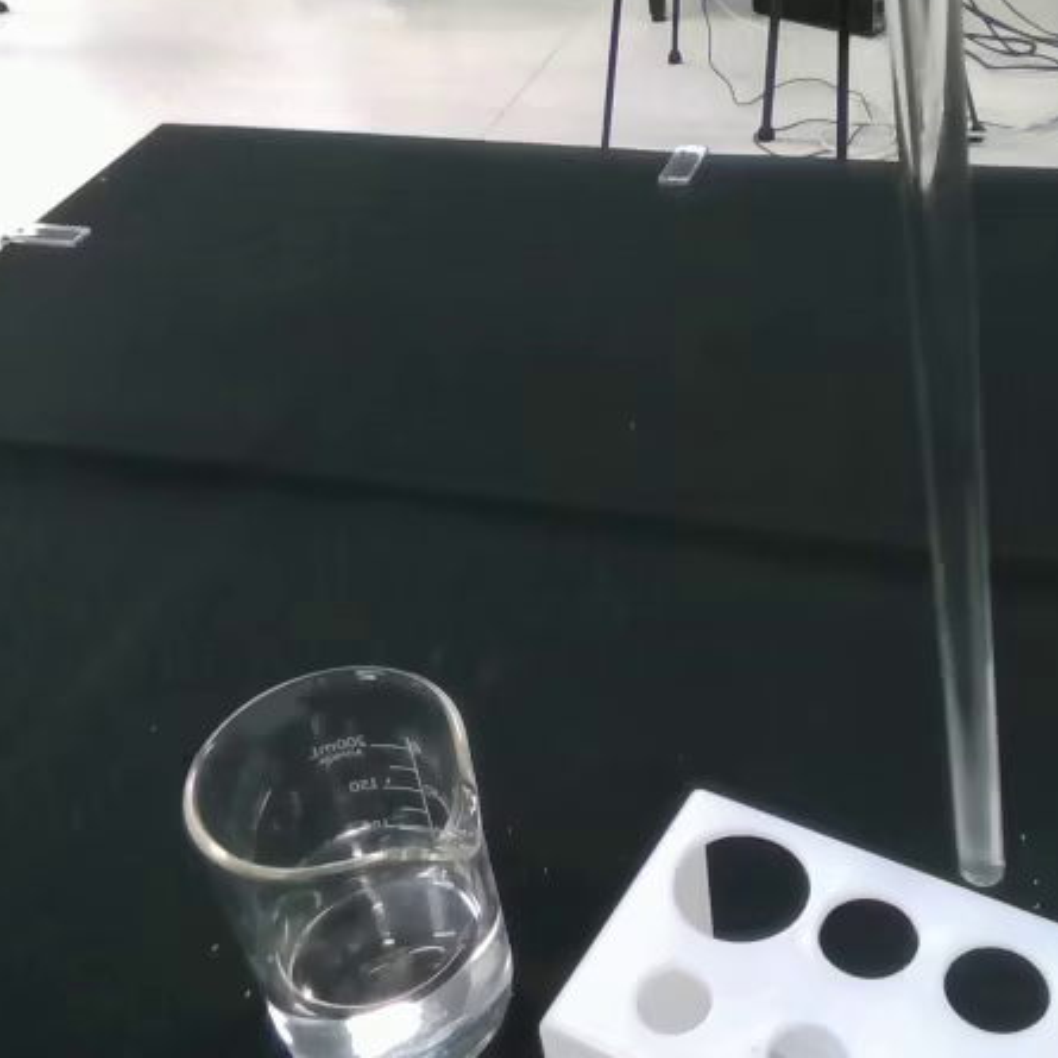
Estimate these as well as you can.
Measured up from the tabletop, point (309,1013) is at 1.4 inches.
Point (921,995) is 3.6 inches above the tabletop.
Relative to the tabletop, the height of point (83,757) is 0.0 inches.
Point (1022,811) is 0.0 inches above the tabletop.
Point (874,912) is 3.5 inches above the tabletop.
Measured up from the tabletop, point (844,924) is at 3.5 inches.
